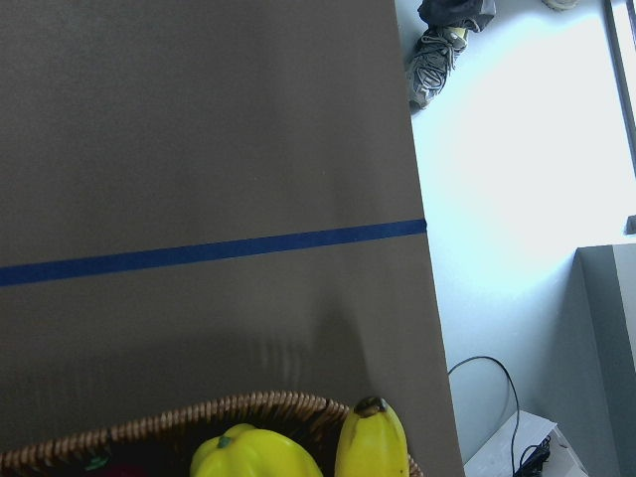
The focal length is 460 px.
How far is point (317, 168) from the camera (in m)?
0.300
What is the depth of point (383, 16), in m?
0.325
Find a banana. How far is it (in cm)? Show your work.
Location: (372, 442)
Edge pixels: (339, 436), (404, 436)
Size in pixels = 404 - 339 = 65 px
True size ≈ 3.2 cm
Depth = focal length × true size / size in pixels = 460 × 3.2 / 65 = 22.6 cm
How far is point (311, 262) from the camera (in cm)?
29.3
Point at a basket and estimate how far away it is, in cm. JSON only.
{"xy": [160, 442], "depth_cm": 22.7}
